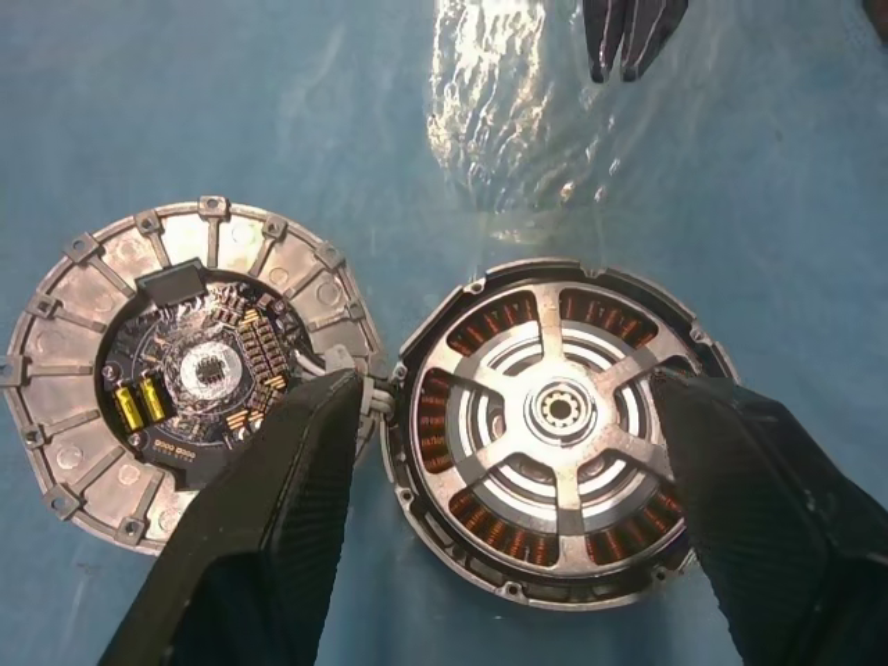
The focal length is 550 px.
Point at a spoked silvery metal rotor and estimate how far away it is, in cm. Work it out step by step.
Location: (525, 447)
Opposite edges: (510, 597), (588, 274)
Apparent span = sqrt((588 - 510)**2 + (597 - 274)**2) = 332 px
Physical span ~ 8.8 cm
Distance from the camera = focal length * physical span / apparent span = 550 * 8.8 / 332 = 14.6 cm
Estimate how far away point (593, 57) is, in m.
0.114
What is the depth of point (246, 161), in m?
0.243
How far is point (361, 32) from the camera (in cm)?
26.0
